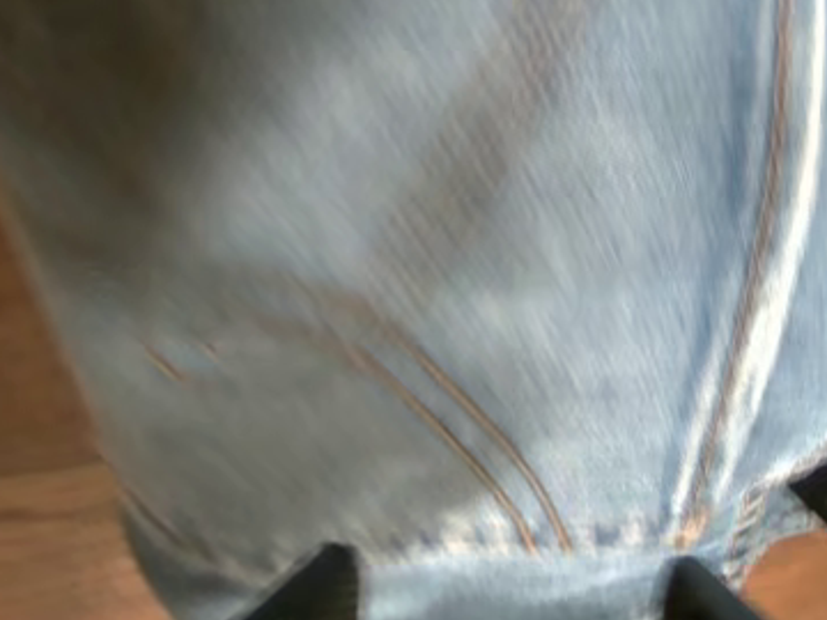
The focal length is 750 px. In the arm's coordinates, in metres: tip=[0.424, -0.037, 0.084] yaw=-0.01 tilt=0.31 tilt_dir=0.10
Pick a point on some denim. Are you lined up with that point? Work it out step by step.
Denim: at (540, 205)
Where the gripper would land: (396, 316)
Offset right in the image ≈ 0.035 m
Offset up in the image ≈ 0.023 m
Image right, in the arm's axes = (cos(yaw), sin(yaw)) = (cos(-0.01), sin(-0.01)) = (1.000, -0.010)
Image up, in the arm's axes = (-sin(yaw), cos(yaw)) = (0.010, 1.000)
Move = offset right × image right + offset up × image up = 0.035 × (1.000, -0.010) + 0.023 × (0.010, 1.000) = (0.035, 0.023) m
Target = tip + move = (0.424, -0.037) + (0.035, 0.023) = (0.459, -0.014) m
Distance to move = √(0.035² + 0.023²) = 0.042 m
Lined up (within 0.02 m)? 0.042 ≥ 0.02, so no
